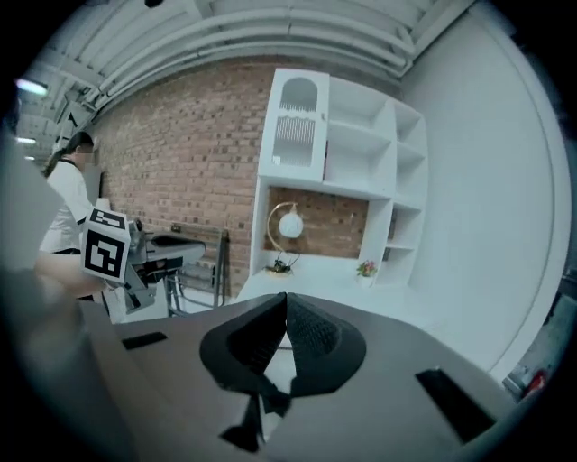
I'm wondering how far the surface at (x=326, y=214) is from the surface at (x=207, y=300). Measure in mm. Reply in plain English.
The distance of the surface at (x=207, y=300) from the surface at (x=326, y=214) is about 1165 millimetres.
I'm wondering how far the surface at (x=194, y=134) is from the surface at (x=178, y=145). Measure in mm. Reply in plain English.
The distance of the surface at (x=178, y=145) from the surface at (x=194, y=134) is about 158 millimetres.
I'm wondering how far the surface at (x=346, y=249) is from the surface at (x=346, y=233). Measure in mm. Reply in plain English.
The distance of the surface at (x=346, y=233) from the surface at (x=346, y=249) is about 122 millimetres.
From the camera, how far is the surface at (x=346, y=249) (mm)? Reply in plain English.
The surface at (x=346, y=249) sits 949 millimetres from the camera.
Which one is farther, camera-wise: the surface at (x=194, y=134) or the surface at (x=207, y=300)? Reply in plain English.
Given the surface at (x=194, y=134) and the surface at (x=207, y=300), the farther one from the lens is the surface at (x=207, y=300).
